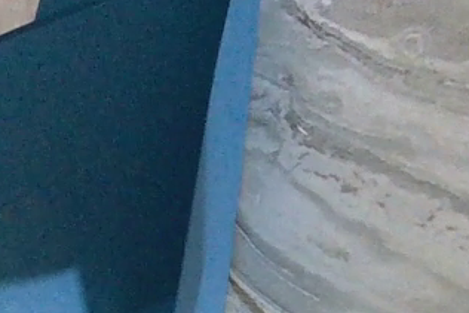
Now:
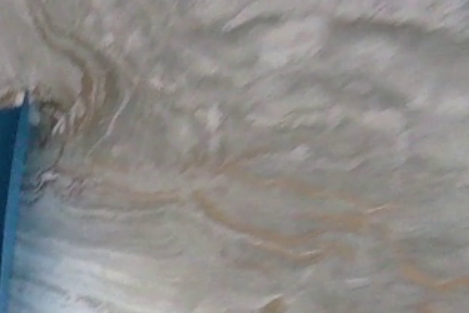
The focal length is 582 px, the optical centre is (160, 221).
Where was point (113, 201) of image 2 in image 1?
out of view
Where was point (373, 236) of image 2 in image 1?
out of view
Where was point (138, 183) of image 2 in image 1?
out of view
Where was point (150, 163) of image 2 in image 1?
out of view
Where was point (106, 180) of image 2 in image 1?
out of view
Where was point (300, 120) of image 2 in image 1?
out of view
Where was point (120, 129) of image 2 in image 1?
out of view
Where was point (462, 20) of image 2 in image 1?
out of view
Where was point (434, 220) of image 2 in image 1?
out of view
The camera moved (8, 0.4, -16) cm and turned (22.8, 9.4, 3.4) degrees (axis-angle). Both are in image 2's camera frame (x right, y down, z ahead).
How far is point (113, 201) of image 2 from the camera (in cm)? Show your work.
In image 1: out of view, so can't triangulate
Depth by eye ≈ 23.4 cm
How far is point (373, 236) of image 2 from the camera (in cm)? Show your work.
In image 1: out of view, so can't triangulate
Depth by eye ≈ 17.2 cm
